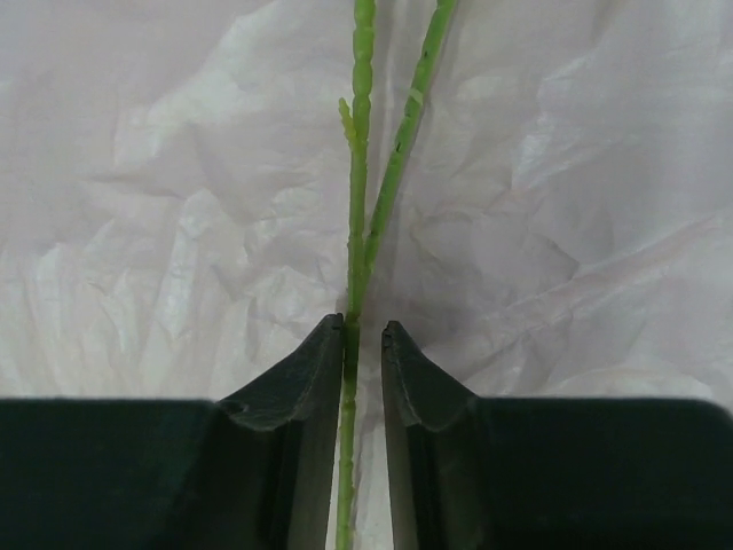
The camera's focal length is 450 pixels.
Say which is nearer to the lens: pixel <519, 31> or pixel <229, 178>.
pixel <519, 31>
Find which of pixel <55, 210> and pixel <605, 366> lies farther from the camera.
pixel <55, 210>
Estimate, in the real 3D scene, the distance from pixel <410, 123> to pixel <55, 210>.
140 mm
What is the depth value of pixel <304, 353>?
107 mm
